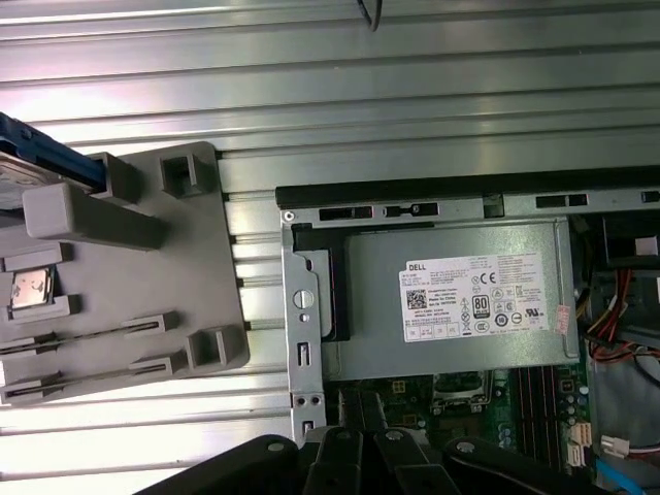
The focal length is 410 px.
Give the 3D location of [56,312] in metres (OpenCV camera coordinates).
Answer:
(-0.238, 0.052, 0.351)

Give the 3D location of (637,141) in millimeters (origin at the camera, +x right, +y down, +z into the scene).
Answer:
(292, -105, 382)

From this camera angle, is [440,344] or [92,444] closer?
[440,344]

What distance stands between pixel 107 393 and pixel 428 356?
306 mm

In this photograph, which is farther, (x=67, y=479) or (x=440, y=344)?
(x=67, y=479)

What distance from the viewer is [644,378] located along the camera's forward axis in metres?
0.371

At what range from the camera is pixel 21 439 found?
0.365 metres

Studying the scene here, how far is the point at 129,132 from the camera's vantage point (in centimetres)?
37.7

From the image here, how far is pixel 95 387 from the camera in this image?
358 mm

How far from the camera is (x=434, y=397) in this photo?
0.348 m

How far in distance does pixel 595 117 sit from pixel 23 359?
573 mm

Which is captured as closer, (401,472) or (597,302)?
(401,472)

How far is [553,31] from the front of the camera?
38.6cm

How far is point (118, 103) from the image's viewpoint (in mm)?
378

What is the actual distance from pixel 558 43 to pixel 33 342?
1.790 ft

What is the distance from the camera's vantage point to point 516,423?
350 mm

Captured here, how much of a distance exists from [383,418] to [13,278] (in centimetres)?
37.7

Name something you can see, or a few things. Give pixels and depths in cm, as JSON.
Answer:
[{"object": "grey power-supply box", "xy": [453, 299], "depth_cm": 21.6}, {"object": "grey holder", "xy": [124, 279], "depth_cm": 36.5}, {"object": "disk", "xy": [19, 173], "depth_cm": 26.4}]
